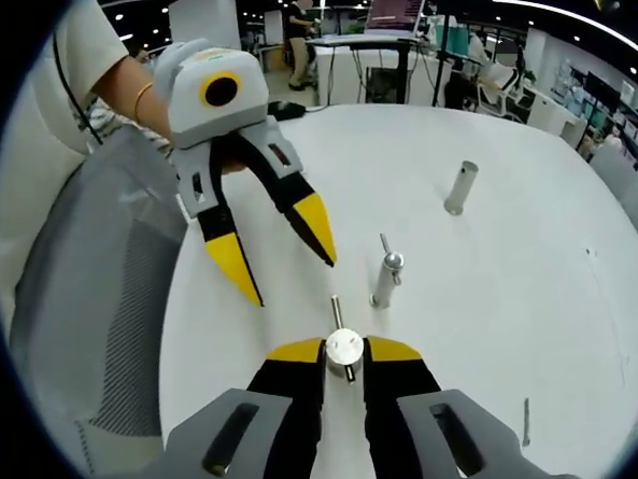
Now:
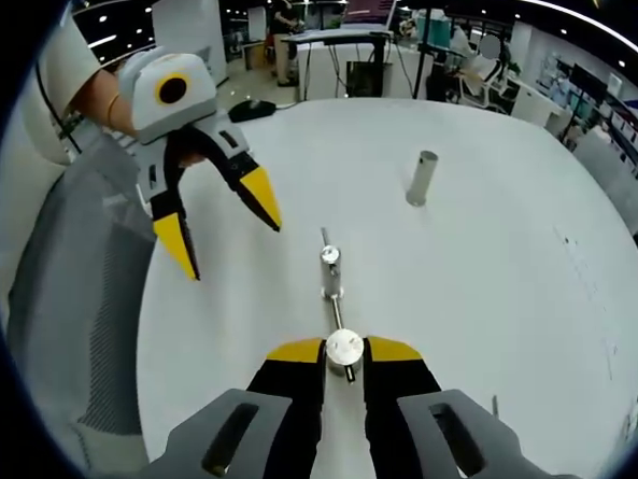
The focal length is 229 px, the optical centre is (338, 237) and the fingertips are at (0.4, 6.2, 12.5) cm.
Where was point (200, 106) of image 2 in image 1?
[250, 111]
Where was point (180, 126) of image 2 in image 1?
[225, 132]
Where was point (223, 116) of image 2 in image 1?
[272, 126]
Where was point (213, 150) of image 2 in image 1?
[261, 164]
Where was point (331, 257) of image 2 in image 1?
[396, 264]
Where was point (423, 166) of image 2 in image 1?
[464, 176]
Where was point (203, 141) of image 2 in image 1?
[251, 153]
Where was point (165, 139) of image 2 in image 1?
[208, 145]
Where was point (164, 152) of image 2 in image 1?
[208, 160]
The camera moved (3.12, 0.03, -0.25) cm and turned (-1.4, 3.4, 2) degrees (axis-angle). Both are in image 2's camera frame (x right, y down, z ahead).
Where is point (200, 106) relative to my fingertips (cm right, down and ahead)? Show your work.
Match in image 1: (250, 111)
Lens distortion: too large to triangulate
Depth by eye ≈ 14.0 cm
Right of the camera ≈ -11.4 cm
Down from the camera ≈ -10.9 cm
From the fingertips = (right, down, depth) - fingertips = (-11.4, -10.9, 14.0) - (0.4, 6.2, 12.5) = (-11.8, -17.1, 1.5) cm
Between the fingers? no
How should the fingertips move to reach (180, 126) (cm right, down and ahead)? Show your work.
Match in image 1: (225, 132)
Lens distortion: too large to triangulate
Depth by eye ≈ 14.2 cm
Right of the camera ≈ -13.5 cm
Down from the camera ≈ -9.5 cm
From the fingertips = (right, down, depth) - fingertips = (-13.5, -9.5, 14.2) - (0.4, 6.2, 12.5) = (-13.9, -15.7, 1.7) cm
Between the fingers? no
